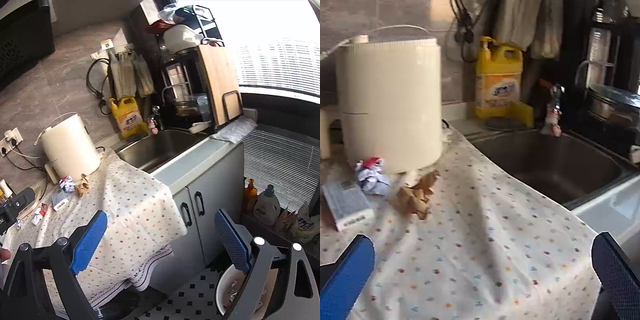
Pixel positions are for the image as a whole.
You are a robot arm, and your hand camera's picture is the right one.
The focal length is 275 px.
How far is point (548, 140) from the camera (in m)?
0.770
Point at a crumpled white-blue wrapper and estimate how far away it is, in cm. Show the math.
Position in the image: (372, 177)
Opposite edges: (366, 159), (377, 195)
Apparent span = sqrt((377 - 366)**2 + (195 - 159)**2) = 38 px
Physical span ~ 6.4 cm
Distance from the camera = focal length * physical span / apparent span = 275 * 6.4 / 38 = 46.3 cm
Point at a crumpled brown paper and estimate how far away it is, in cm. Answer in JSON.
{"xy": [417, 196], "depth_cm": 41.9}
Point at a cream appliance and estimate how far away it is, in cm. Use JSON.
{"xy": [391, 102], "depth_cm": 45.2}
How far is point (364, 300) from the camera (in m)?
0.275
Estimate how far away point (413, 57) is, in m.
0.436
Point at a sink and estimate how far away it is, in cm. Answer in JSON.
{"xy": [552, 164], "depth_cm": 78.7}
